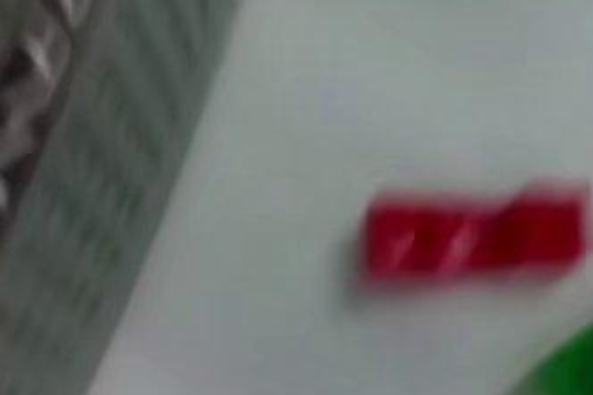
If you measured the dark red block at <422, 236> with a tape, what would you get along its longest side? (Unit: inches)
Around 2.1 inches
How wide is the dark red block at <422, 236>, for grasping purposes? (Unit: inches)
Around 0.7 inches
